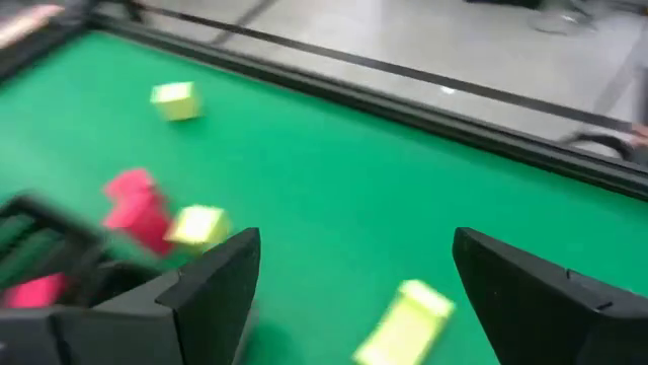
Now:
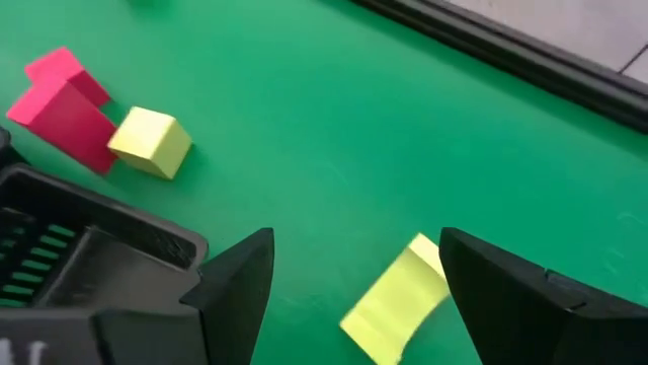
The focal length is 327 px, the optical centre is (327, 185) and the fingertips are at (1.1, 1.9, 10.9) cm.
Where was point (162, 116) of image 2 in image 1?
[215, 209]
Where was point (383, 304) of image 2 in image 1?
[388, 339]
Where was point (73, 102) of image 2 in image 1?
[147, 209]
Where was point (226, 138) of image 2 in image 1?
[260, 220]
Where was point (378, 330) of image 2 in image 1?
[385, 360]
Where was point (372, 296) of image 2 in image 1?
[378, 333]
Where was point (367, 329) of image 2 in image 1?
[375, 359]
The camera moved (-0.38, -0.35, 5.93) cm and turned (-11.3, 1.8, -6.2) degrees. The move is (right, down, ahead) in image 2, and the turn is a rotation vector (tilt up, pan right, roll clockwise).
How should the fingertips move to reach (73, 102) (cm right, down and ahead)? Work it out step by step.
Same point in image 1: (147, 209)
Lens distortion: small
Without the rotation = (147, 209) rotated by (11.3, -1.8, 6.2) degrees = (133, 123)
Parallax in x = 133 - 73 = 60 px
Pixels from centre = 133 - 327 = -194 px
Depth = (focal length * move right - pixels from centre * move ahead) / parallax = (327 * (-0.38) - (-194) * 5.93) / 60 = (-124.26 - (-1150.42)) / 60 = 1026.16 / 60 = 17.1 cm
Right of the camera ≈ -13.5 cm
Down from the camera ≈ -4.4 cm
From the fingertips = (right, down, depth) - fingertips = (-13.5, -4.4, 17.1) - (1.1, 1.9, 10.9) = (-14.6, -6.3, 6.2) cm
Between the fingers? no
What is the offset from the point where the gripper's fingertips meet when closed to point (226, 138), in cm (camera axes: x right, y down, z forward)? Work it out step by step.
Same point in image 1: (260, 220)
Lens distortion: small, but the parallax is too slight for a reliable depth
Depth ≈ 21.9 cm
Right of the camera = (x - centre x) * depth / focal length = (226 - 327) * 21.9 / 327 = -6.8 cm
Down from the camera = (y - centre y) * depth / focal length = (138 - 185) * 21.9 / 327 = -3.1 cm
From the fingertips = (right, down, depth) - fingertips = (-6.8, -3.1, 21.9) - (1.1, 1.9, 10.9) = (-7.9, -5.0, 11.0) cm
Between the fingers? no
